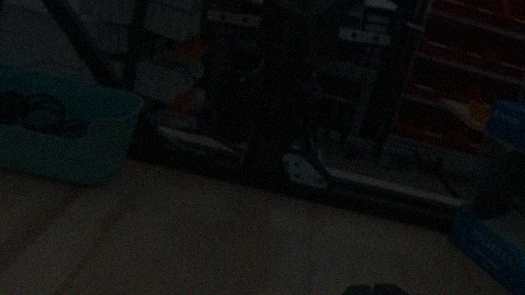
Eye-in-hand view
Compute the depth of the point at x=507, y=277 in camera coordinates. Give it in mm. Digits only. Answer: 600
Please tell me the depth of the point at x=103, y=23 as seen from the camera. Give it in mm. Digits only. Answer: 2607
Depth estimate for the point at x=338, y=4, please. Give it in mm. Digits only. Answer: 504
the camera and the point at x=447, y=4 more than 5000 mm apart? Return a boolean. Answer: false
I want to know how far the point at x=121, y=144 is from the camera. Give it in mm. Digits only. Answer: 620
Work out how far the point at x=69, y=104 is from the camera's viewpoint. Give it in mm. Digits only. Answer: 702
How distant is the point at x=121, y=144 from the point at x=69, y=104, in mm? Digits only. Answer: 119
